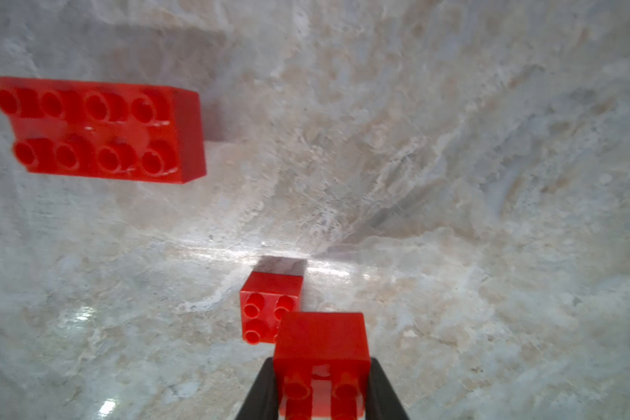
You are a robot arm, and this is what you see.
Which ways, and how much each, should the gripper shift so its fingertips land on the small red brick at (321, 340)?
Left: 0.3 centimetres; up: 1.7 centimetres; back: 0.1 centimetres.

